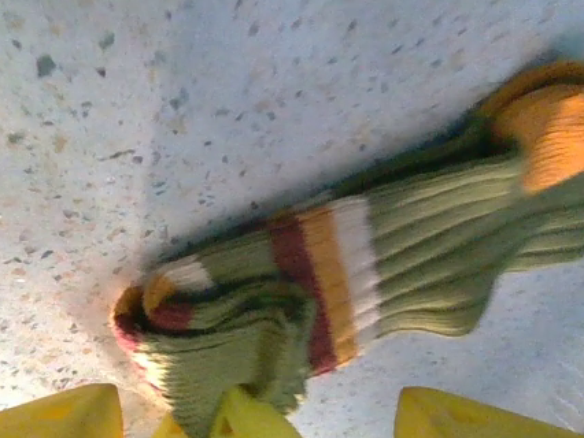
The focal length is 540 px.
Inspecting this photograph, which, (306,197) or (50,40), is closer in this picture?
(50,40)

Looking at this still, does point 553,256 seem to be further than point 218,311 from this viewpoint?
Yes

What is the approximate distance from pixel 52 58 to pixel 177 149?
3.3 centimetres

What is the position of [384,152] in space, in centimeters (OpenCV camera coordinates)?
(2.5, -1.8, 15.0)

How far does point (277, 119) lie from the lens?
0.409 ft

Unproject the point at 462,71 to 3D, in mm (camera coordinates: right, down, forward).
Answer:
(44, -39, 143)

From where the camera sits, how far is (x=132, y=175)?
0.382ft

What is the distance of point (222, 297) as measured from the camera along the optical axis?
0.465 ft

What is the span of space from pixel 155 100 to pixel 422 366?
0.697 feet

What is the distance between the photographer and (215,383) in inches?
6.14

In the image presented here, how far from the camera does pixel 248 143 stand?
0.125 metres

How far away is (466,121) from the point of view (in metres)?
0.158

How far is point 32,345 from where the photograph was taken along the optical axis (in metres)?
0.136

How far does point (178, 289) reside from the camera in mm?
138

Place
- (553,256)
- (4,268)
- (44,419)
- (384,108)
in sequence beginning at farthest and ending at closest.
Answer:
(553,256) → (384,108) → (4,268) → (44,419)

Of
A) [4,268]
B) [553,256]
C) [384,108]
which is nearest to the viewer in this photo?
[4,268]

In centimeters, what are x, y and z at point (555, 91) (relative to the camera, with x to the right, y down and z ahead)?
(7.1, -3.5, 15.0)

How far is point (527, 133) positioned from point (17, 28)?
0.433 feet

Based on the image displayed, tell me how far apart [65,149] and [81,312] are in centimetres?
5.2

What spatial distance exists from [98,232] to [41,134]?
30mm

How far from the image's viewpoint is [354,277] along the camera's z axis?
0.538 feet

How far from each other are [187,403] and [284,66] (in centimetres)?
9.9
